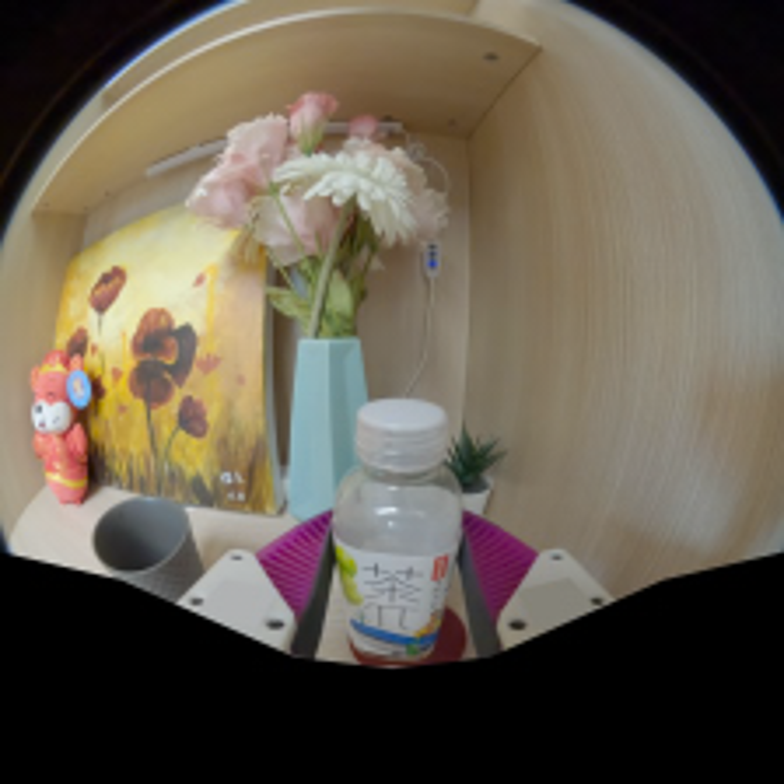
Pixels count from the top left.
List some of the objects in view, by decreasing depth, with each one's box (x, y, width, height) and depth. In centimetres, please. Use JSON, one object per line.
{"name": "yellow flower painting", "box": [56, 206, 224, 308], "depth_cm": 28.5}
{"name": "green potted plant", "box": [444, 424, 64, 90], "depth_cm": 28.3}
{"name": "light blue vase", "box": [287, 336, 81, 186], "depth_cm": 23.4}
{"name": "pink and white flower", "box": [252, 196, 88, 70], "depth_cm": 21.0}
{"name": "pink and white flower", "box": [186, 116, 101, 112], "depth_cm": 15.0}

